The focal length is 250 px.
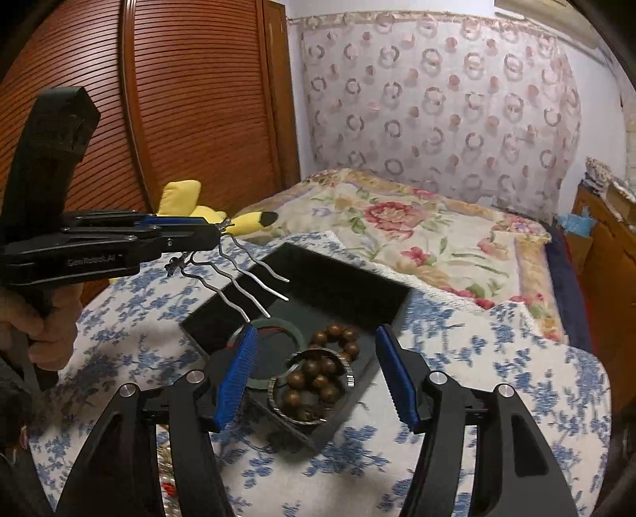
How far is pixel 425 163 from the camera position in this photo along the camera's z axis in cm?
165.7

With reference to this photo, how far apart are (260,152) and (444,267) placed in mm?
990

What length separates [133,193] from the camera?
0.67 m

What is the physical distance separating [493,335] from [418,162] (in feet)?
6.10

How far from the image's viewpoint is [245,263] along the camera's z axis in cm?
31.2

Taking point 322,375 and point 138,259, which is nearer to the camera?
point 138,259

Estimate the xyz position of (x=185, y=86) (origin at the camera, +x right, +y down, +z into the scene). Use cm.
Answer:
(-50.0, -69.5, 63.9)

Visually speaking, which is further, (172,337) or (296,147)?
(296,147)

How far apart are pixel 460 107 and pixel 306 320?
189.7 cm

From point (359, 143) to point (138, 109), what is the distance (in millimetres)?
1718

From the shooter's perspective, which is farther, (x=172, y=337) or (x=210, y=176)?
(x=210, y=176)

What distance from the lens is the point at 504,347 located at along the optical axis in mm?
171

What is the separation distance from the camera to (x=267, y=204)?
1.04 m

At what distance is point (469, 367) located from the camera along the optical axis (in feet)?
0.55

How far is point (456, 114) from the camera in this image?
1300 mm

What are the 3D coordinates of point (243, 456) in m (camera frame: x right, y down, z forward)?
(-0.051, 0.133, 0.129)

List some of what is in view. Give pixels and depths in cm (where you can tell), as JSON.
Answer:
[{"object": "hair comb", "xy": [254, 278], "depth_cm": 20.7}, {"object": "silver bangle", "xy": [274, 402]}, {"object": "wooden wardrobe", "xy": [179, 100], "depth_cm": 64.7}, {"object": "brown wooden bead bracelet", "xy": [326, 370]}, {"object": "dark green bangle", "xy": [278, 324]}, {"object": "blue-flowered cloth", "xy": [497, 378], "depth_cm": 15.1}]

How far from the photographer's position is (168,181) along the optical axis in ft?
2.47
